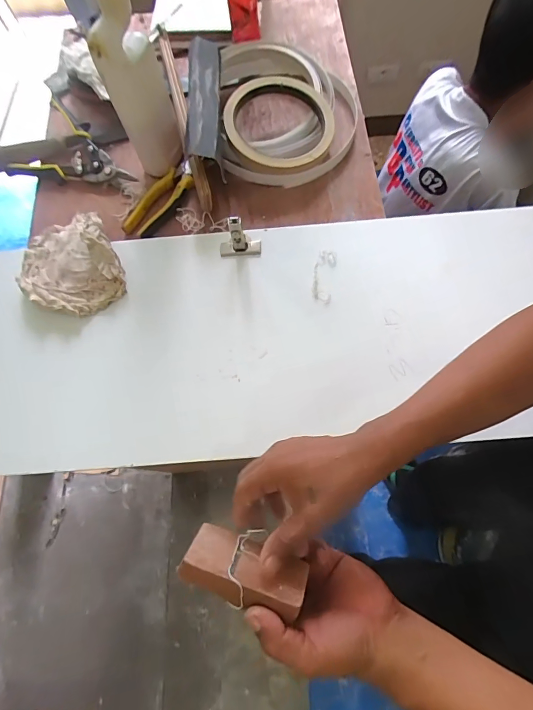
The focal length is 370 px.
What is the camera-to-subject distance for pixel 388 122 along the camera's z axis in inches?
60.78

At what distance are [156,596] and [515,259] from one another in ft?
4.131

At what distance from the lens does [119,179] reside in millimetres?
673

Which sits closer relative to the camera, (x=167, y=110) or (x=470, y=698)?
(x=470, y=698)

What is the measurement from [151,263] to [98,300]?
100 mm

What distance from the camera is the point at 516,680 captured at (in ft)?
0.890

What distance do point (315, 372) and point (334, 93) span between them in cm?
53.5

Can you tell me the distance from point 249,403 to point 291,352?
93 millimetres

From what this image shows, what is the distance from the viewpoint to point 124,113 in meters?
0.587

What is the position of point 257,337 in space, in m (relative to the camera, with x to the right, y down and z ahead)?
(-0.011, -0.025, 0.541)

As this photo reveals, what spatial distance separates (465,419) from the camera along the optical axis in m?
0.325

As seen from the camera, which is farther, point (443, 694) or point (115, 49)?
point (115, 49)

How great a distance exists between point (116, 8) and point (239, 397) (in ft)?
1.770

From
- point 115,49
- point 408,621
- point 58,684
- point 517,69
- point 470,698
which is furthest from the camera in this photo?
point 58,684

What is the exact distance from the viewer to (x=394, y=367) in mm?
512

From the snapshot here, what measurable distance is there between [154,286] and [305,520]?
0.435m

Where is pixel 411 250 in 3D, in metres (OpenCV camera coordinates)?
(0.226, -0.162, 0.575)

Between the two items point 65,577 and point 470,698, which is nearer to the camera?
point 470,698

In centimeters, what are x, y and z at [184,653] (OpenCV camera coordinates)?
(-23.3, 86.5, 107.5)

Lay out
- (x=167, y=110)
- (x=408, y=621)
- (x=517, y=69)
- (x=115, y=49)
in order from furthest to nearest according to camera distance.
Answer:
(x=517, y=69), (x=167, y=110), (x=115, y=49), (x=408, y=621)

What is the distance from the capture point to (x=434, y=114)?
84.8 centimetres

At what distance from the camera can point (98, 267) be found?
22.48 inches

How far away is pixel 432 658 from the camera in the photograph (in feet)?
0.925
